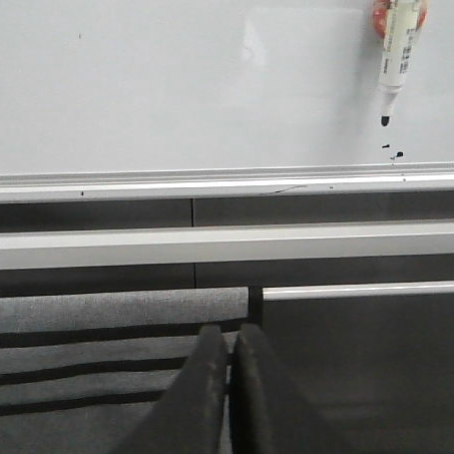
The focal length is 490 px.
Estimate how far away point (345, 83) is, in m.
0.301
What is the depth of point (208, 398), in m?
0.081
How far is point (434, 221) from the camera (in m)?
0.370
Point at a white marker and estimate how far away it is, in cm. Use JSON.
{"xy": [402, 24], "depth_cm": 26.1}
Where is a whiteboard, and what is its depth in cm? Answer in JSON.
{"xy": [87, 89], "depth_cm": 29.2}
